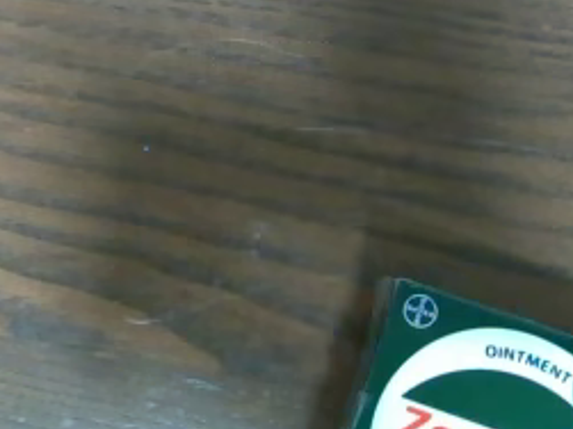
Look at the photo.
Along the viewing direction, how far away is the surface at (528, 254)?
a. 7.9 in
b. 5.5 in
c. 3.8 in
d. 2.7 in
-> a
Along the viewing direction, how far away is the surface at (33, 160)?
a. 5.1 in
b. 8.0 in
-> b
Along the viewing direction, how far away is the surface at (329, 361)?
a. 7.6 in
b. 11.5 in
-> a
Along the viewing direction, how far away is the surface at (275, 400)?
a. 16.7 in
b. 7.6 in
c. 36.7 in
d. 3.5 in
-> b
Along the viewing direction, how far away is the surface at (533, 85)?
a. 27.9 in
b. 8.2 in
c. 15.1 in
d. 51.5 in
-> b
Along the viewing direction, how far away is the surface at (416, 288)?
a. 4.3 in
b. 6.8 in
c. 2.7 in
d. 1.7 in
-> b
